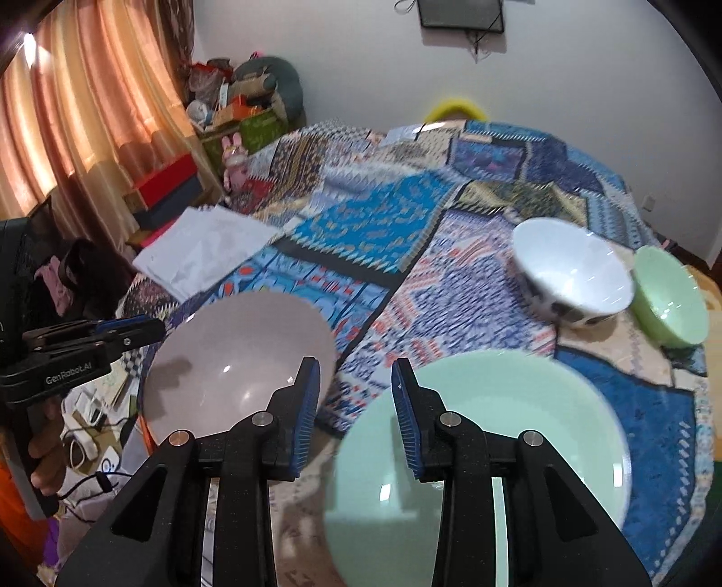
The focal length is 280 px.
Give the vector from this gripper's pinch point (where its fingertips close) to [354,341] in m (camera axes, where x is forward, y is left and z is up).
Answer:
(0.116, 0.000, 0.000)

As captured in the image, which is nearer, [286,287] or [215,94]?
[286,287]

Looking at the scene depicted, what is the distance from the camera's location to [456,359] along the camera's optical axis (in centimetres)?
17.5

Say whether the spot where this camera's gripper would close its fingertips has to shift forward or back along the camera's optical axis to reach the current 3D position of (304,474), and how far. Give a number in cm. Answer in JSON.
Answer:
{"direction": "forward", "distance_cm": 3.1}

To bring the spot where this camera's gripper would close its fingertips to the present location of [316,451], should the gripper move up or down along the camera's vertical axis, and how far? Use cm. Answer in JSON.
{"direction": "down", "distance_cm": 6.9}

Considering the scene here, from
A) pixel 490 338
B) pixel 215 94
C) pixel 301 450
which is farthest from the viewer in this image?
pixel 215 94

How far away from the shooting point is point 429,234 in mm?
348

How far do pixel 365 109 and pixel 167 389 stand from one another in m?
1.618

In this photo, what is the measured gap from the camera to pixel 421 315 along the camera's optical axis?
0.824 ft

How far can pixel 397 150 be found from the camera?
0.654m

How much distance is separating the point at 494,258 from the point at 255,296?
24.4 centimetres

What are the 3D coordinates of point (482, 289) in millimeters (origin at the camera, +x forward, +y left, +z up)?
(245, -122, 10)

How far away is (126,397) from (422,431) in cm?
63.0

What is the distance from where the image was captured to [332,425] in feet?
0.622

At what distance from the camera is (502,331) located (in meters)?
0.203

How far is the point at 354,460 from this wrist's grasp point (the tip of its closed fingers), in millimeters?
54

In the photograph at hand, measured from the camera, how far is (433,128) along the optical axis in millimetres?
671

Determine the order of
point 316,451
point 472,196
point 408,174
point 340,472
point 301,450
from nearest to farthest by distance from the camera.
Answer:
point 301,450
point 340,472
point 316,451
point 472,196
point 408,174

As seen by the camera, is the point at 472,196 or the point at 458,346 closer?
the point at 458,346

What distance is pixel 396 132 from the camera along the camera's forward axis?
0.755 m

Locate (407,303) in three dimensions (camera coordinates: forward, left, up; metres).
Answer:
(0.269, -0.053, -0.003)

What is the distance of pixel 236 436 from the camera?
6.7 centimetres

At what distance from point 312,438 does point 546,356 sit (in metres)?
0.190

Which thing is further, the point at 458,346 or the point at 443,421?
the point at 458,346

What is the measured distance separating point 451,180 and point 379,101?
1187 millimetres

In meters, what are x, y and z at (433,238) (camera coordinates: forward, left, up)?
(0.341, -0.102, 0.079)

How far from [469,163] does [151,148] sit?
64.18 inches
